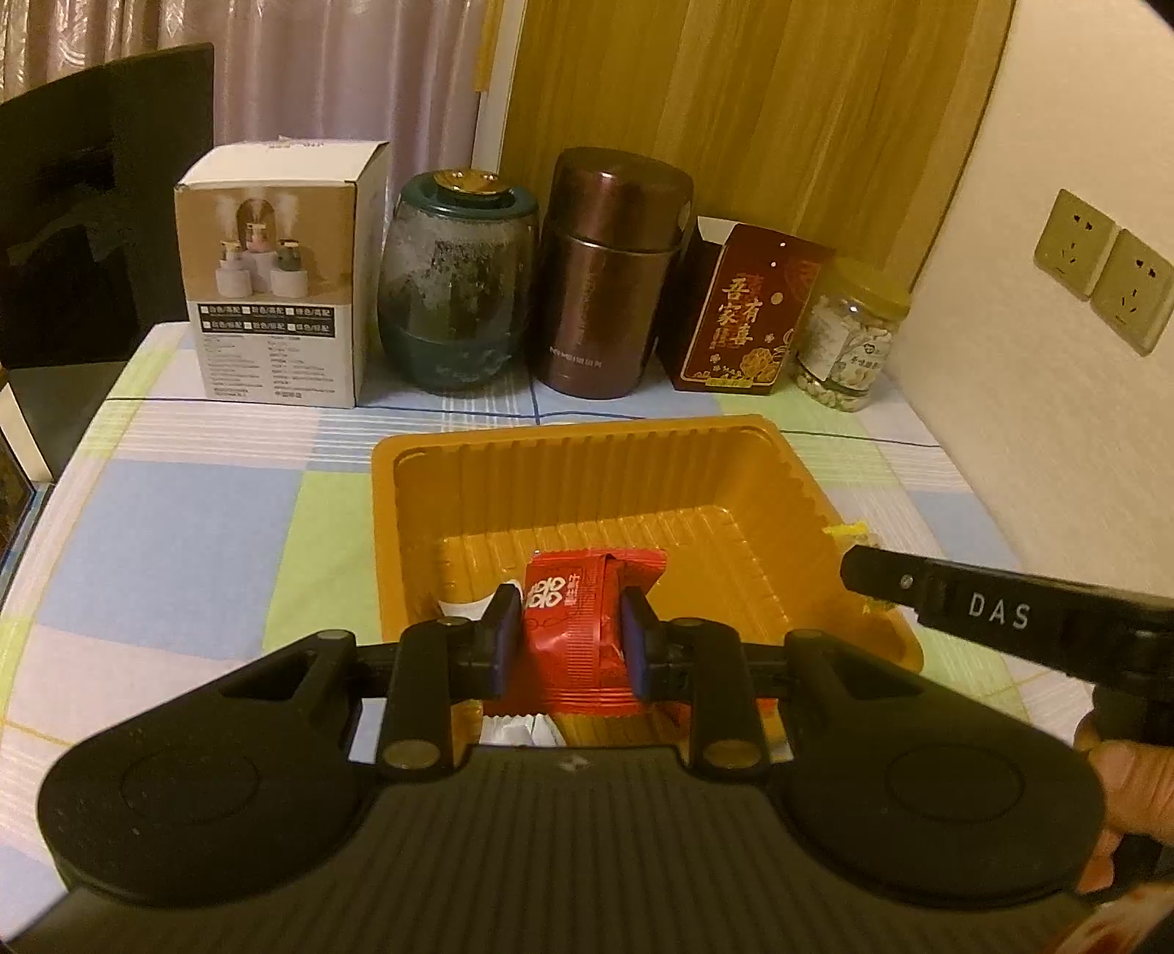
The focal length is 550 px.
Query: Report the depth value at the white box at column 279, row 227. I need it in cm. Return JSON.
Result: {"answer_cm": 29.6}
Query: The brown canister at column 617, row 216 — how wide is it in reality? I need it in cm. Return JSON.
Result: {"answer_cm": 10.1}
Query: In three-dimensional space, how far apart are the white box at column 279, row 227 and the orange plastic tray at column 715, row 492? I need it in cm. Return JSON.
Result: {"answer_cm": 35.9}
